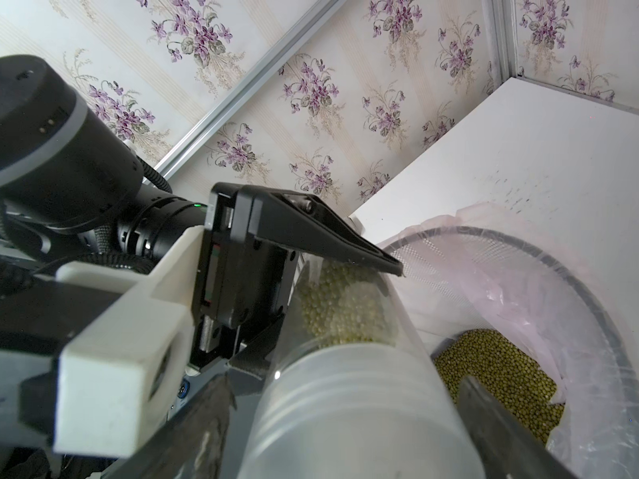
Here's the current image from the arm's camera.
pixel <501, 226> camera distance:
0.221 m
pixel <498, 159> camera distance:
0.559 m
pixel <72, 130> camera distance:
0.131 m
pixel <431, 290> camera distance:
0.321 m
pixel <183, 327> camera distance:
0.091 m
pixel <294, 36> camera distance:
0.502 m
